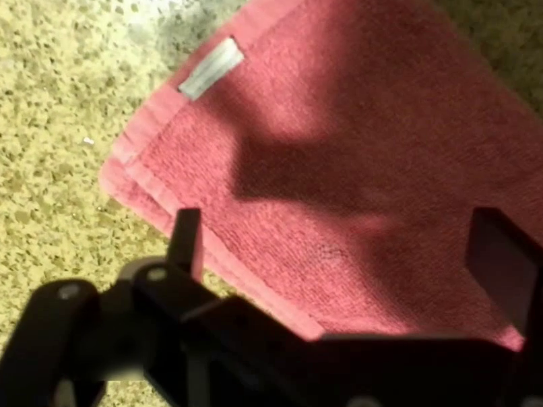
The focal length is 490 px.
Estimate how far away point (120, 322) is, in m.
0.11
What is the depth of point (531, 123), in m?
0.19
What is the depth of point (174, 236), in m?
0.13
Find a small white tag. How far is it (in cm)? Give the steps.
Pixel: (212, 69)
Edges: (182, 93), (238, 46)
Apparent size = sqrt((238 - 182)^2 + (93 - 46)^2) = 73 px
Real size ≈ 3.0 cm
Distance from the camera = focal length * real size / apparent size = 490 * 3.0 / 73 = 20.1 cm
